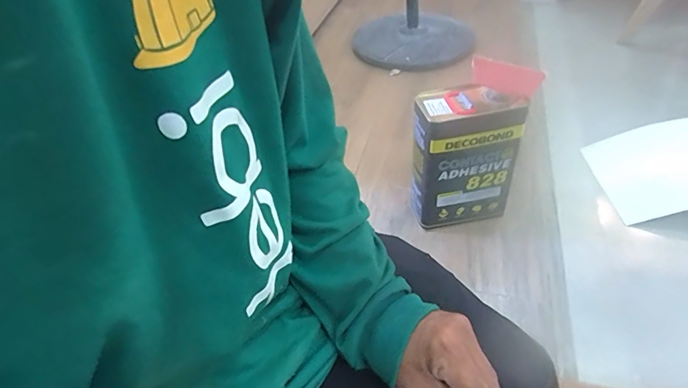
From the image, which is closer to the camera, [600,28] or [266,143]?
[266,143]

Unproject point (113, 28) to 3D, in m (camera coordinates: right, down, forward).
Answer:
(-0.095, -0.068, 0.179)

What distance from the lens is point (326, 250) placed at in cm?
35.8

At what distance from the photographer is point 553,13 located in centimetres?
147.8

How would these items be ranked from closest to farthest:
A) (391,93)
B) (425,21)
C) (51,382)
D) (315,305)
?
(51,382) → (315,305) → (391,93) → (425,21)

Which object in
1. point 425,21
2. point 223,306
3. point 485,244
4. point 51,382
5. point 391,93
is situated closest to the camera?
point 51,382

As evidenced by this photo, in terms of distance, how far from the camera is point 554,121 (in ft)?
3.303

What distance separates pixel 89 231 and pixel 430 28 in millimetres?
1305

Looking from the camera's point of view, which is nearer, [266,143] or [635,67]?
[266,143]

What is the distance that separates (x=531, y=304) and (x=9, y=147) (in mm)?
688

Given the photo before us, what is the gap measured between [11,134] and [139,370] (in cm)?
15.0

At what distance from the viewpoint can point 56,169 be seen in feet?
0.588

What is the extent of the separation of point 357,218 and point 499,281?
43.8 cm

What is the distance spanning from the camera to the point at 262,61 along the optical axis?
25.9 centimetres

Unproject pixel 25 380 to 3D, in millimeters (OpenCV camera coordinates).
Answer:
(-153, 89, 208)

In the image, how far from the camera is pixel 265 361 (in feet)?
1.067

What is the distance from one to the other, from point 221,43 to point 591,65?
58.19 inches

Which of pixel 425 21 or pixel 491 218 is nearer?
pixel 491 218

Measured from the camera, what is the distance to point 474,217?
2.581 ft

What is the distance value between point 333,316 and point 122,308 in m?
0.189

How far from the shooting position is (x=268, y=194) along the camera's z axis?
0.293 metres

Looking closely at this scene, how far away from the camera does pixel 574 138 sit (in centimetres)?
95.8

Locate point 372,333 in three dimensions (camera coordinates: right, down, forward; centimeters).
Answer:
(2.3, 11.3, 35.2)
